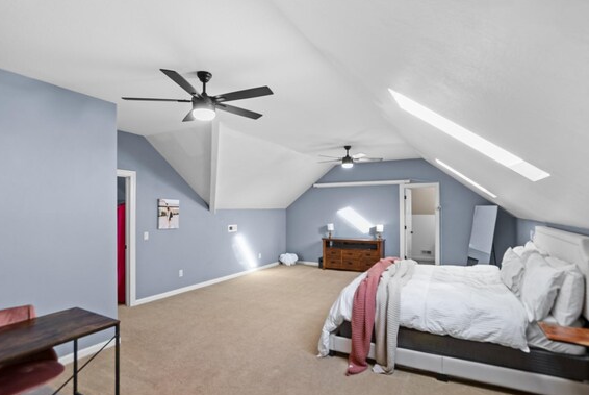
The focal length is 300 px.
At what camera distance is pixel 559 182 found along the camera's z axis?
5.91 ft

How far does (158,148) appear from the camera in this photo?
4980mm

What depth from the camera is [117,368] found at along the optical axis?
6.80 ft

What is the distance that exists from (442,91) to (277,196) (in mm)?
5807

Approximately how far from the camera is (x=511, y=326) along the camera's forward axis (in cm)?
235

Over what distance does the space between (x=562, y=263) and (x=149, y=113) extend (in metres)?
4.61

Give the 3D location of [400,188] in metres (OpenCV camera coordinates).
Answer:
(2.40, -0.20, 6.81)

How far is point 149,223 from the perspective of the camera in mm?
4857

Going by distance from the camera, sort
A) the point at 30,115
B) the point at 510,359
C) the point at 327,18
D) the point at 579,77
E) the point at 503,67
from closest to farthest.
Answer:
the point at 579,77, the point at 503,67, the point at 327,18, the point at 510,359, the point at 30,115

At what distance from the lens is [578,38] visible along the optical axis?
66cm

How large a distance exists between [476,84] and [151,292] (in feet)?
16.7

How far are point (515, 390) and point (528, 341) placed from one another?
42 cm

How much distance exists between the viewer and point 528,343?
7.63 feet

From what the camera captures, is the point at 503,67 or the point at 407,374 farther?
the point at 407,374

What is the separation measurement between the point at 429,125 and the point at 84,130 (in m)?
3.33

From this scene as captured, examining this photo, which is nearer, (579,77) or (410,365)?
(579,77)

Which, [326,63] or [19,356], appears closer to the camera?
[19,356]

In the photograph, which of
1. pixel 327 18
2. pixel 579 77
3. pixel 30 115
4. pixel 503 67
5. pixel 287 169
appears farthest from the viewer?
pixel 287 169

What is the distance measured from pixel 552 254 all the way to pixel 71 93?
5.15m

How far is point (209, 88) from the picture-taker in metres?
3.07

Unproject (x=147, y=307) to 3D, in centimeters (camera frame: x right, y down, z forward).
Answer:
(-217, 164, 450)

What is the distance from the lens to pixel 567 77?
820mm

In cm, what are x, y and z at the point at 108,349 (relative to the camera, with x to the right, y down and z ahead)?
(-196, 161, 322)
